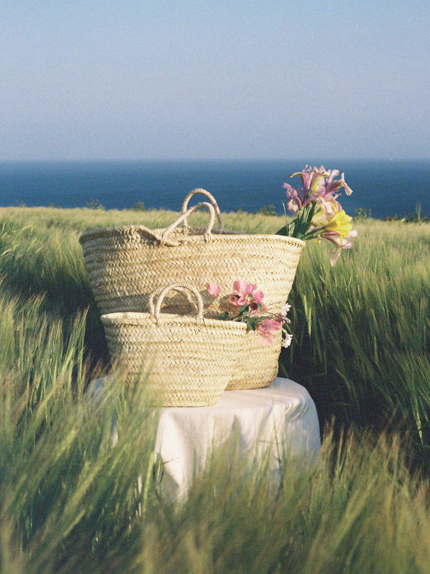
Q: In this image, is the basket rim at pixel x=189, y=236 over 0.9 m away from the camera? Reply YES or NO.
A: YES
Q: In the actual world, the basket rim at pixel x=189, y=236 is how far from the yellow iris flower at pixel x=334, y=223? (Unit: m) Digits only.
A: 0.37
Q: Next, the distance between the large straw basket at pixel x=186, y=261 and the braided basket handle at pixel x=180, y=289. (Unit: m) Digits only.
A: 0.06
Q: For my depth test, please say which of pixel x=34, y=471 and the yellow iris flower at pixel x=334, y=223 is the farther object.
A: yellow iris flower at pixel x=334, y=223
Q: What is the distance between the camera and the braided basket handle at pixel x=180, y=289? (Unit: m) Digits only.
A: 1.78
